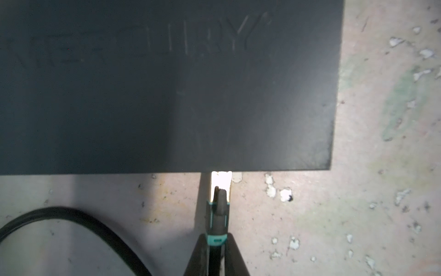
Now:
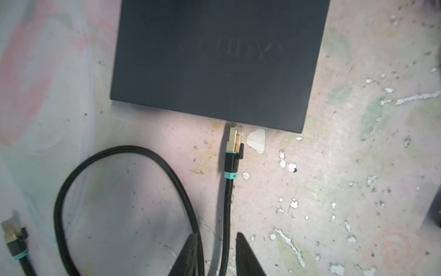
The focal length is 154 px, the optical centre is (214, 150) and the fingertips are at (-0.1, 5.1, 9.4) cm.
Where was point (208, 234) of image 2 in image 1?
out of view
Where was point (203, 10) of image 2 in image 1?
out of view
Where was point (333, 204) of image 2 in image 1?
[349, 236]
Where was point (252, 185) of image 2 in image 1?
[231, 228]
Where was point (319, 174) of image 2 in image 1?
[326, 199]
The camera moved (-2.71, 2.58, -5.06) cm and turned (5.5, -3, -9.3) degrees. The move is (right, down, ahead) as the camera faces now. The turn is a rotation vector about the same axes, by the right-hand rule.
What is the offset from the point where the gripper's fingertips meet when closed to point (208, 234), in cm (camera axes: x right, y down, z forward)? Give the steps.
Match in image 1: out of view, so can't triangulate
Depth by eye ~ 15.0 cm
Right of the camera ~ -0.5 cm
Down from the camera ~ 7.6 cm
From the fingertips = (right, down, depth) - fingertips = (-0.5, 7.6, 15.0) - (-0.1, 5.1, 9.4) = (-0.4, 2.5, 5.6) cm
Would the fingertips close on that exact spot? no
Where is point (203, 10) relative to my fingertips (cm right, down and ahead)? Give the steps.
Match in image 1: out of view, so can't triangulate
Depth by eye ~ 11.8 cm
Right of the camera ~ -0.8 cm
Down from the camera ~ -10.0 cm
From the fingertips = (right, down, depth) - fingertips = (-0.8, -10.0, 11.8) - (-0.1, 5.1, 9.4) = (-0.7, -15.1, 2.4) cm
Would the fingertips close on that exact spot? no
